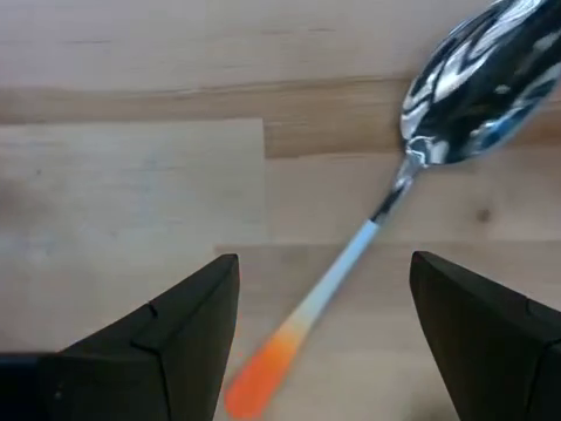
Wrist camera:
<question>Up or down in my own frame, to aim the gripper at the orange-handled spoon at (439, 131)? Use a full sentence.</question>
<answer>In the gripper's frame, pointing straight at the orange-handled spoon at (439, 131) requires the gripper to move up.</answer>
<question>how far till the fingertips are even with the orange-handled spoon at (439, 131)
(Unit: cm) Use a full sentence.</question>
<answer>The approach depth from the fingertips to the orange-handled spoon at (439, 131) is about 2.0 cm.</answer>
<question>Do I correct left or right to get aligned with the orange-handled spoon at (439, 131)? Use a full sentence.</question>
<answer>With respect to the fingers, the orange-handled spoon at (439, 131) is located on the right.</answer>
